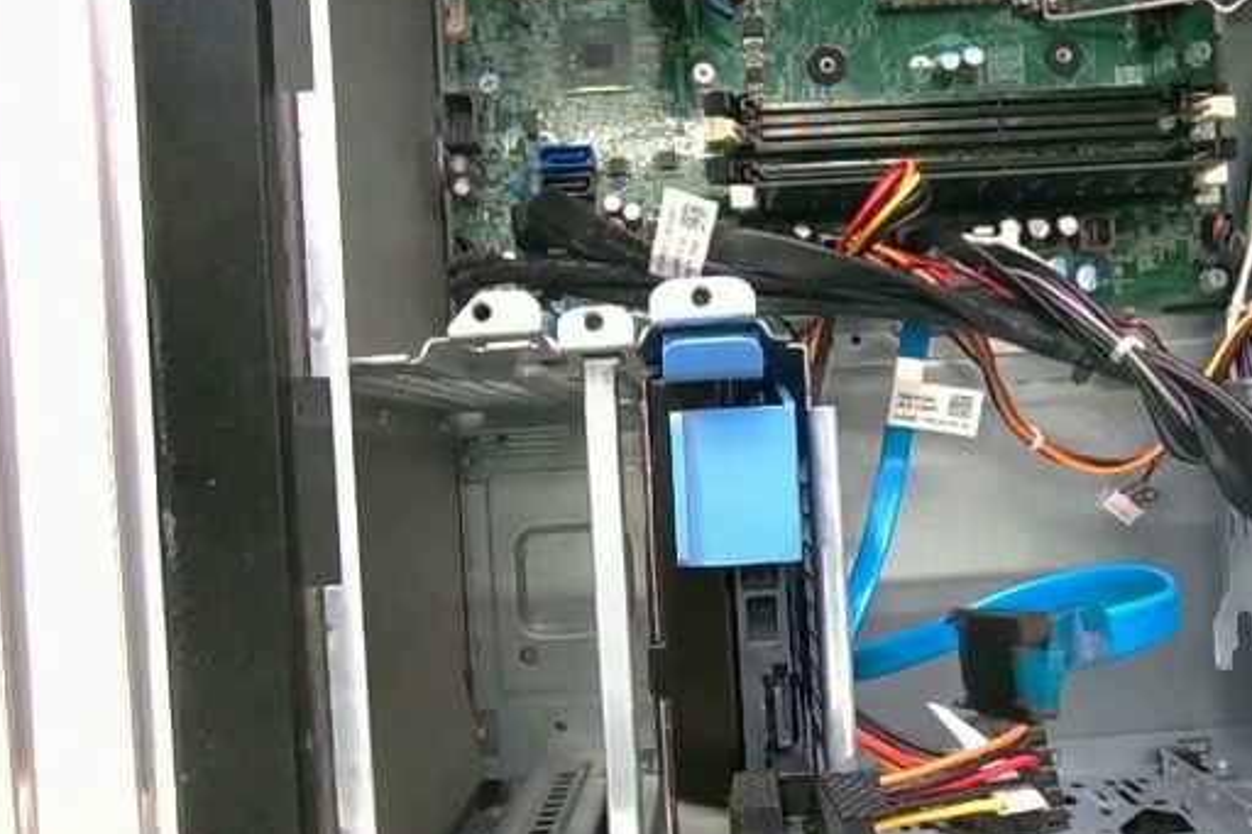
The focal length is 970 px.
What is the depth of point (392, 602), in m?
0.229
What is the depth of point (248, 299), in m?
0.142
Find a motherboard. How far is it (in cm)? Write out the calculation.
Pixel: (747, 30)
Endpoints: (441, 78), (1216, 78)
Size in pixels = 1216 - 441 = 775 px
Actual size ≈ 24.3 cm
Distance from the camera = focal length · actual size / size in pixels = 970 · 24.3 / 775 = 30.4 cm
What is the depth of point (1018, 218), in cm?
29.6
